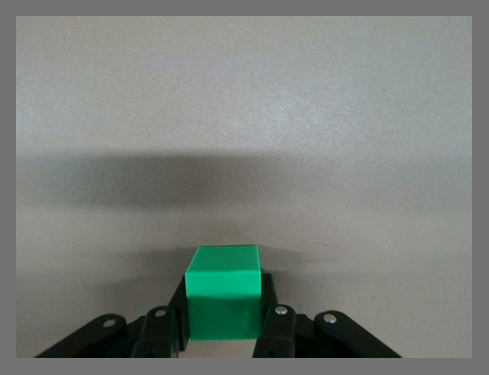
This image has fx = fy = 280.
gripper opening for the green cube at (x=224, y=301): 3.3 cm
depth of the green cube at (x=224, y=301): 12.1 cm
